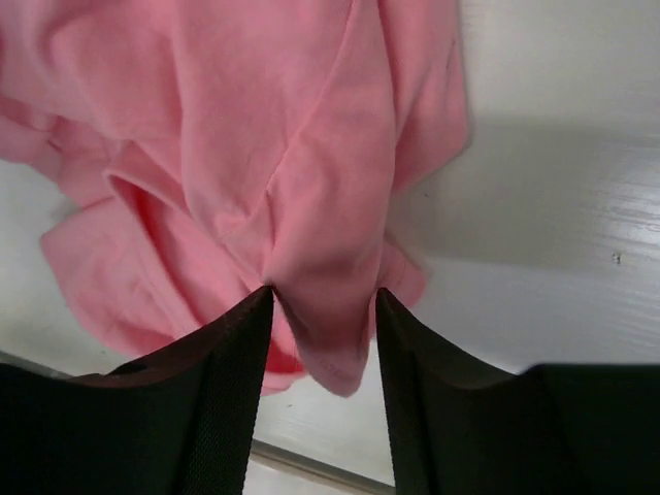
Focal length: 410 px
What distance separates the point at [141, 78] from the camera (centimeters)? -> 12.8 cm
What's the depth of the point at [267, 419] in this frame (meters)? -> 0.264 m
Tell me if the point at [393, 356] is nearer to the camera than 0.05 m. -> no
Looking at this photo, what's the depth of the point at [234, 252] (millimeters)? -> 143 mm
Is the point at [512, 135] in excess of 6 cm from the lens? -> yes
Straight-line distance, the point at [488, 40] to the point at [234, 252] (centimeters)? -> 10.5 cm
